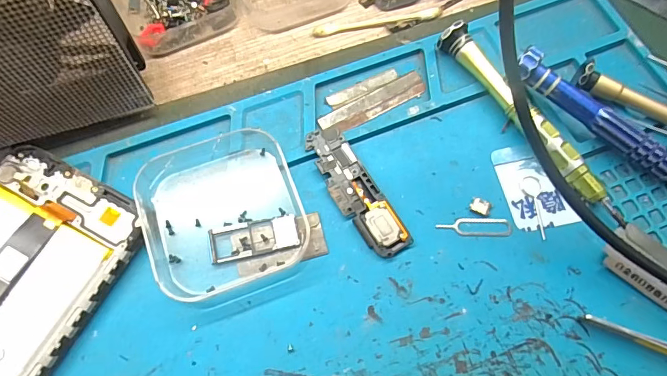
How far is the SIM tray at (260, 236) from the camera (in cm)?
18.0
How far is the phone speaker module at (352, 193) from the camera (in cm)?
18.9
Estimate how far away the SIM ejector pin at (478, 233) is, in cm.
18.6
